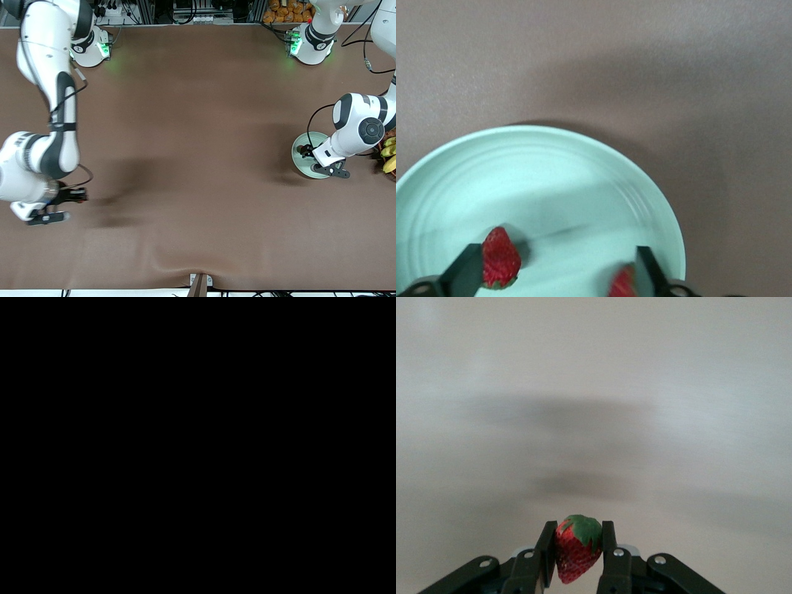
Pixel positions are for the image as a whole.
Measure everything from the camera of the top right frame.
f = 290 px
pointing at the plate at pixel (523, 175): required horizontal and vertical move
Use cm. Say it as you would aloud.
left: two centimetres, up: five centimetres
What is the depth gap between the gripper fingertips and the plate at pixel (523, 175), along the approach direction only? Use cm. Say it as you would aloud.
three centimetres
